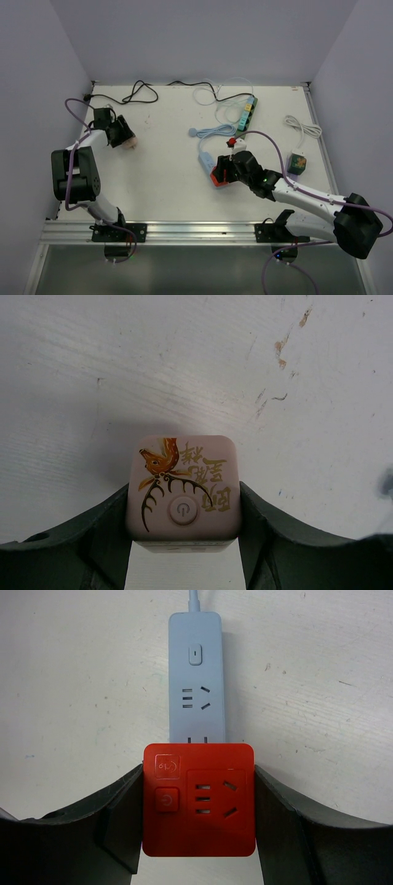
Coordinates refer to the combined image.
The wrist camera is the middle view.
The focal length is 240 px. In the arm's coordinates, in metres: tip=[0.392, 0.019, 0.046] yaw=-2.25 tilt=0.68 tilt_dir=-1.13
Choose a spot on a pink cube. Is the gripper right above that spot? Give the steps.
Pink cube: pixel (185, 473)
Spot straight below the gripper: (187, 483)
Gap right in the image ≈ -0.009 m
Gap up in the image ≈ 0.017 m
Image right, in the arm's axes = (cos(yaw), sin(yaw)) = (cos(-2.25), sin(-2.25)) = (-0.628, -0.778)
Image up, in the arm's axes = (-sin(yaw), cos(yaw)) = (0.778, -0.628)
Move = gap right × image right + gap up × image up = -0.009 × (-0.628, -0.778) + 0.017 × (0.778, -0.628) = (0.019, -0.004) m
Target = tip + move = (0.392, 0.019) + (0.019, -0.004) = (0.411, 0.015) m
Length of the move = √(0.019² + (-0.004)²) = 0.019 m
Lined up (within 0.02 m)? 0.019 < 0.02, so yes
